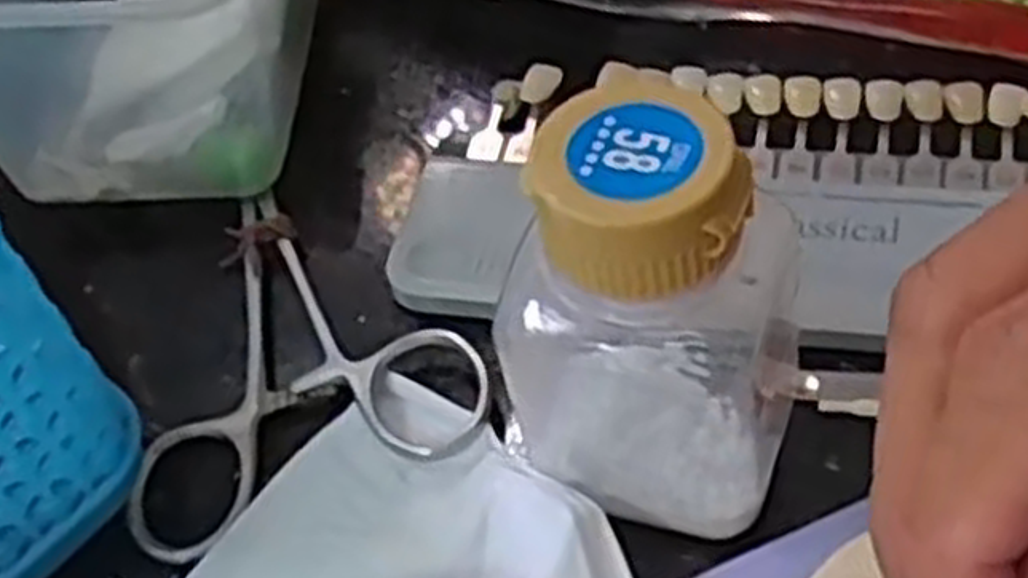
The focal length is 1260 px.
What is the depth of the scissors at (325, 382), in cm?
24.0
